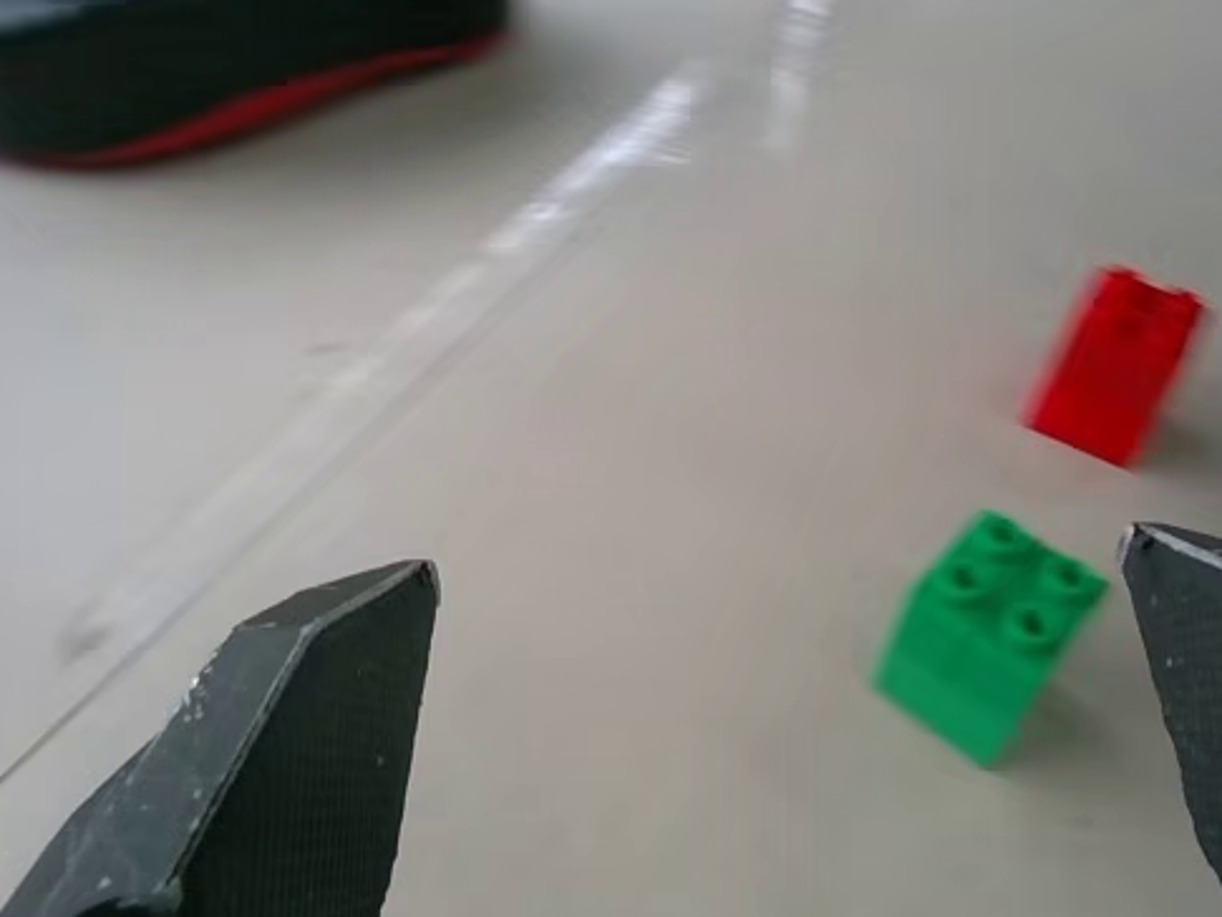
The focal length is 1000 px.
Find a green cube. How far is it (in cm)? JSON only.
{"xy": [991, 633], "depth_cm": 19.1}
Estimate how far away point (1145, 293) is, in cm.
25.6
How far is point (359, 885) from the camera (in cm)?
7.9
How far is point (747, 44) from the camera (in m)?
0.423
